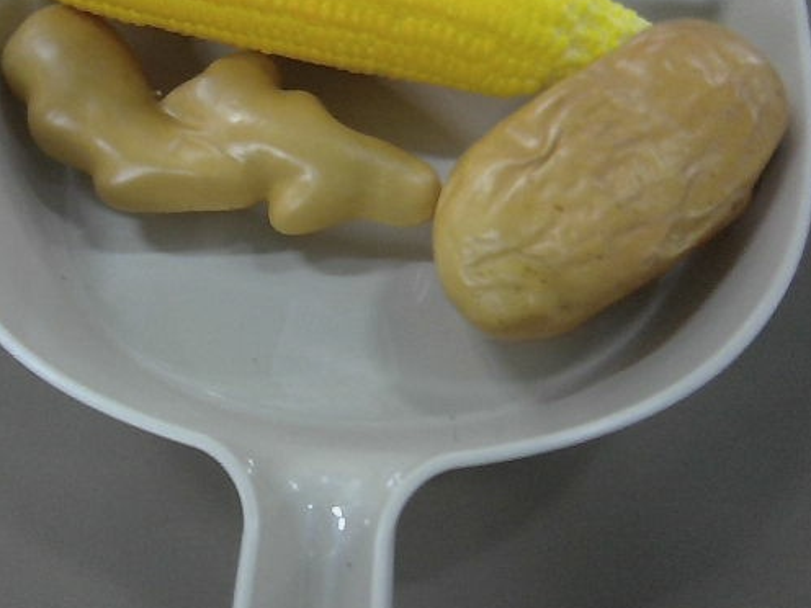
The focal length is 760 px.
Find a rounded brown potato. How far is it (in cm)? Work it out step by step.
Pixel: (643, 152)
Opposite edges: (443, 284), (775, 72)
Size in pixels = √((775 − 443)² + (284 − 72)²) = 394 px
Actual size ≈ 8.8 cm
Distance from the camera = focal length × actual size / size in pixels = 760 × 8.8 / 394 = 17.0 cm
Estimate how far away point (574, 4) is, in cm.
19.0
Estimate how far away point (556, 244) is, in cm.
16.9
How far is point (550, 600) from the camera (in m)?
0.207
